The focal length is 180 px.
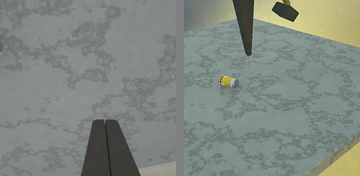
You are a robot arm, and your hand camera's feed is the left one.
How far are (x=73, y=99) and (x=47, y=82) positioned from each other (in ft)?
0.159

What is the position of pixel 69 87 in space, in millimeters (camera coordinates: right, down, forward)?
(-27, -1, 258)

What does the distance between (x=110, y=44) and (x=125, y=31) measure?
23mm

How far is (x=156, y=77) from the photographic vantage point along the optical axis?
256 millimetres

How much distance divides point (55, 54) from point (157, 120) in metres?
0.211

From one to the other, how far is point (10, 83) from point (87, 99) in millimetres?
110

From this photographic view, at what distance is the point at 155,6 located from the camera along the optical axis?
193mm

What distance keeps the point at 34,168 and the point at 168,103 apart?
0.314 m

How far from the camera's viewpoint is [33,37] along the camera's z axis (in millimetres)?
207

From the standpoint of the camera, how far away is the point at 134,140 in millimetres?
355

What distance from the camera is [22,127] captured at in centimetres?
31.0

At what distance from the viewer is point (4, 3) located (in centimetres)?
18.3

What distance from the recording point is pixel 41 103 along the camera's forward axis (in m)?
0.276

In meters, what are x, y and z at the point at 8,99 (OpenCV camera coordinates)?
(-0.116, 0.017, 0.268)

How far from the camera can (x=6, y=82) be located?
247mm

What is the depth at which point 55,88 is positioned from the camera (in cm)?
25.8

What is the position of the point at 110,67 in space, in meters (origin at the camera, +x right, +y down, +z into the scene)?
(0.030, -0.027, 0.240)
